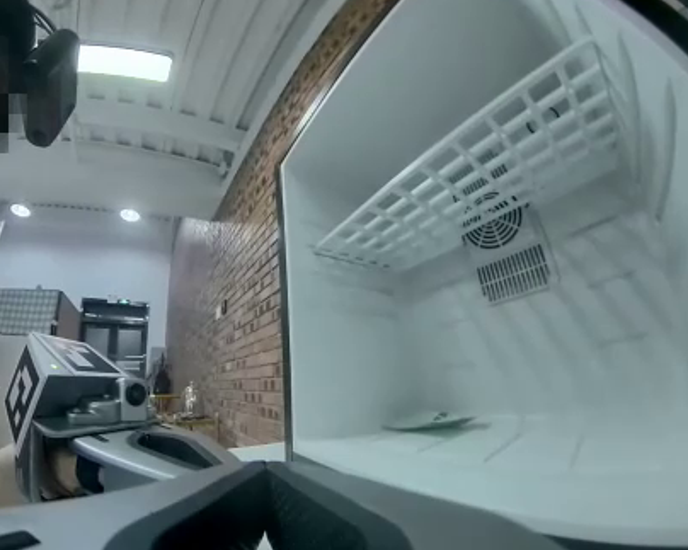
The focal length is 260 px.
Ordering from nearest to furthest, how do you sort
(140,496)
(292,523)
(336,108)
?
(140,496), (292,523), (336,108)

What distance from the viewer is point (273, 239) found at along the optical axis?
132.5 centimetres

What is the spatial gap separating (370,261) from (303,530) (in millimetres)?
356

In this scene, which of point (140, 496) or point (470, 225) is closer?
point (140, 496)

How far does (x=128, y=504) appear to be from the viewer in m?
0.035

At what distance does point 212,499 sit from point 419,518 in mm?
62

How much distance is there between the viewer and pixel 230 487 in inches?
2.51

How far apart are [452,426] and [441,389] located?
6.0cm

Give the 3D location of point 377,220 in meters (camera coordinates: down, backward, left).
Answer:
(-0.064, -0.321, -0.040)

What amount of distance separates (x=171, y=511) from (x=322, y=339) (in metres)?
0.278

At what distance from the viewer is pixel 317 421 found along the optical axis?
0.270m

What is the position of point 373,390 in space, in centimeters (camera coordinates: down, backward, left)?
(15.1, -32.9, -4.5)

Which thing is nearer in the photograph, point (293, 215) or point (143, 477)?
point (143, 477)

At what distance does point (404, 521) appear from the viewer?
4.8 centimetres

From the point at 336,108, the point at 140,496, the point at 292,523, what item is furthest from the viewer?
the point at 336,108

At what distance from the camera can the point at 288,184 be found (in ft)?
1.256

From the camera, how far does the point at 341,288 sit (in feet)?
1.188

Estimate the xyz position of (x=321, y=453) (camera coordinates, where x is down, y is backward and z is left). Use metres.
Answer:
(0.173, -0.217, 0.014)

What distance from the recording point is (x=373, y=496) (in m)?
0.062

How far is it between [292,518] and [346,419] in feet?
0.798

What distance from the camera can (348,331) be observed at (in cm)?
34.2

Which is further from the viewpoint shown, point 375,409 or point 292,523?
point 375,409

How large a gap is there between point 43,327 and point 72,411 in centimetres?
302.5
